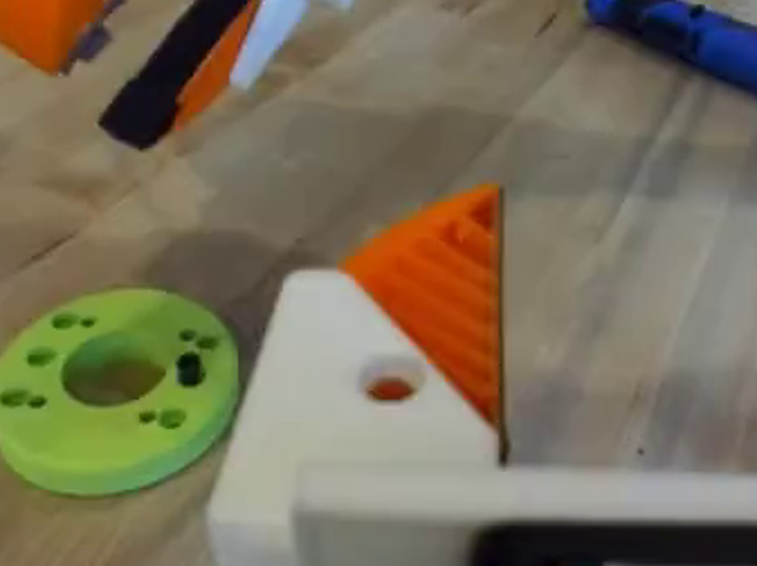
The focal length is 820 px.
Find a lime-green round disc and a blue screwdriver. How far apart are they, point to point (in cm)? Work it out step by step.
Lime-green round disc: at (115, 389), depth ~ 31.8 cm
Blue screwdriver: at (717, 41), depth ~ 59.1 cm
Offset in the image plane ~ 35.9 cm
Depth offset = 59.1 - 31.8 = 27.3 cm
Total distance = sqrt(offset in the image plane**2 + depth offset**2) = sqrt(35.9**2 + 27.3**2) = 45.1 cm
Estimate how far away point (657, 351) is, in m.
0.382
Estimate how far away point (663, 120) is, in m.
0.553
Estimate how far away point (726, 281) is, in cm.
42.9
